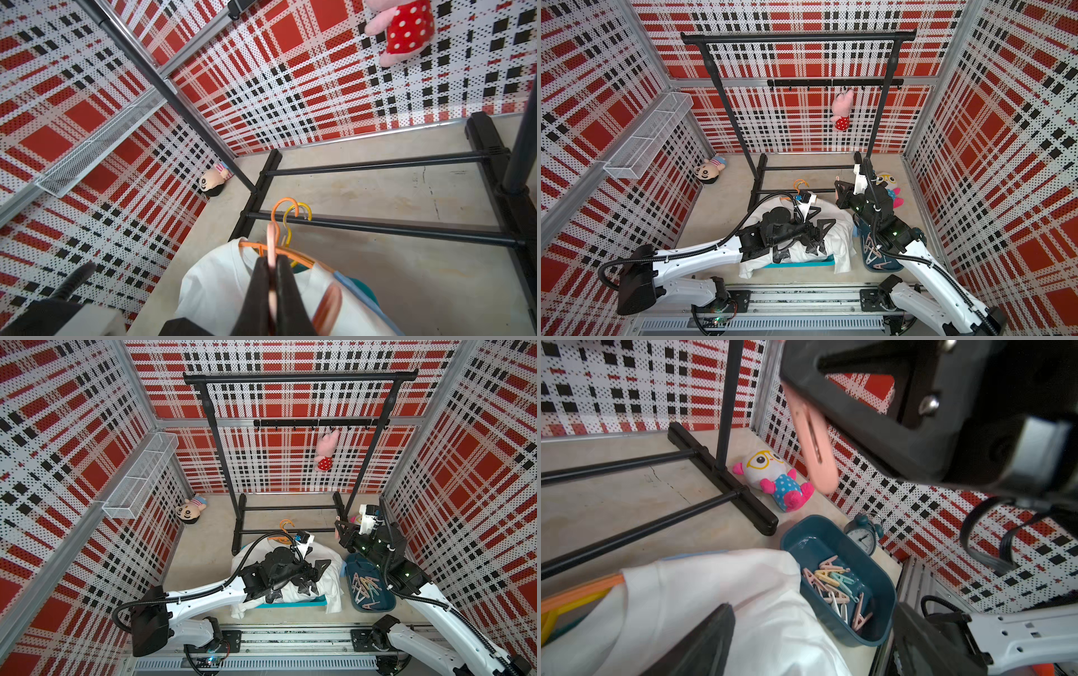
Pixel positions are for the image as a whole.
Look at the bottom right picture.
<question>Along the approach direction, how far must the gripper still advance to reach the single pink clothespin located at (x=814, y=450)? Use mm. Return JSON.</question>
<answer>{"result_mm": 29}</answer>
<question>Along the approach direction, how far must the gripper still advance to reach the blue bin located at (x=802, y=537)? Use mm. Return JSON.</question>
<answer>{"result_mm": 306}</answer>
<question>Shift needed to aim at the single pink clothespin located at (x=814, y=450), excluding any forward motion? Use mm. Return JSON. Count left and up as positive.</question>
<answer>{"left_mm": -1, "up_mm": 70}</answer>
<question>How much lateral travel brings the tool tip in line with the blue bin located at (x=802, y=537)? Use mm. Return JSON. Positive means left.</question>
<answer>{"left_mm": 23}</answer>
